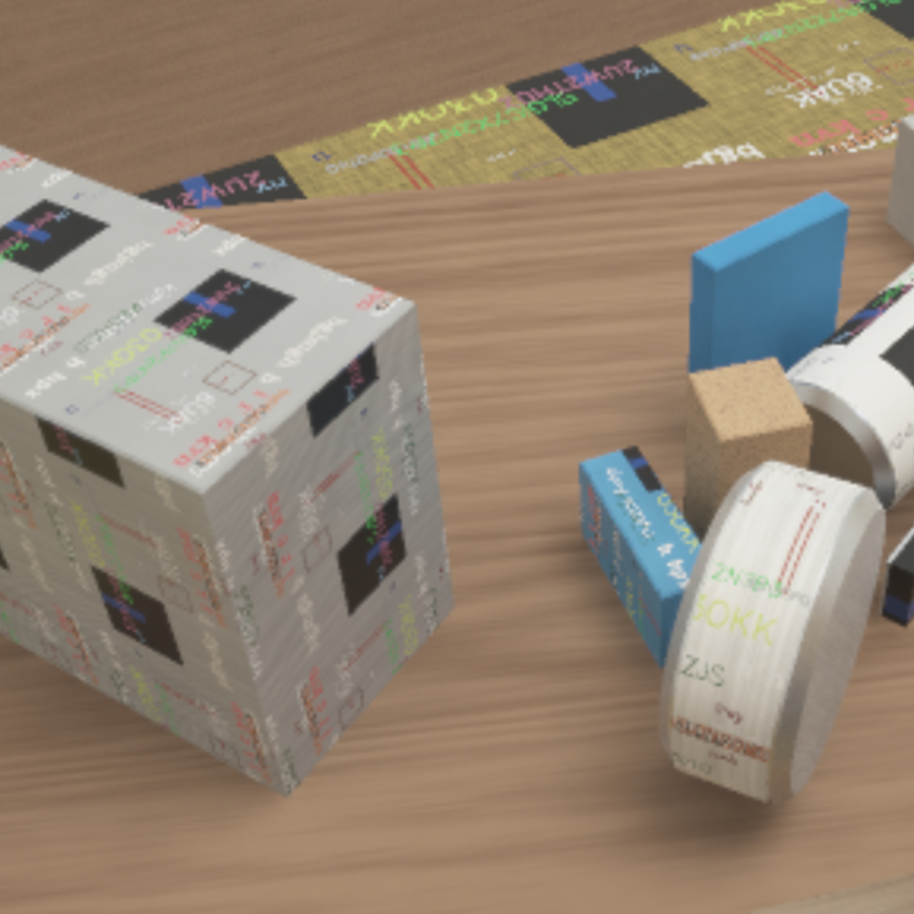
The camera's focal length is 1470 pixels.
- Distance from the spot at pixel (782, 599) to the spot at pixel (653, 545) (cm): 8 centimeters
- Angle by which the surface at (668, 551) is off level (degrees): 0°
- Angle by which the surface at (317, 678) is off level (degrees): 90°
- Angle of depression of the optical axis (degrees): 43°
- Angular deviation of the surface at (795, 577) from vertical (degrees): 69°
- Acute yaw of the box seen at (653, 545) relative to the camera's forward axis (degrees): 15°
